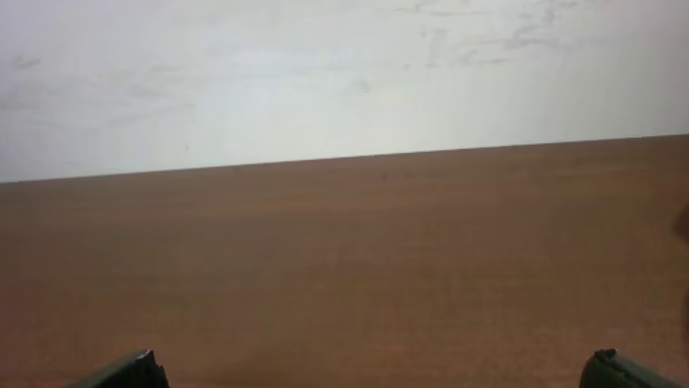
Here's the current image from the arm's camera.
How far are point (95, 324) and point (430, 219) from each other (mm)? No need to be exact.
321 mm
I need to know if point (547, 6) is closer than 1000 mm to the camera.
Yes
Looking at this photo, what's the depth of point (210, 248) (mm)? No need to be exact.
475 mm
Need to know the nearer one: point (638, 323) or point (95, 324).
Point (638, 323)
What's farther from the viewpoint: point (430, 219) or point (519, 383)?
Point (430, 219)
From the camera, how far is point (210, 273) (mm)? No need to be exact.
434 mm
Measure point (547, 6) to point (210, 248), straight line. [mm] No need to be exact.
467 mm
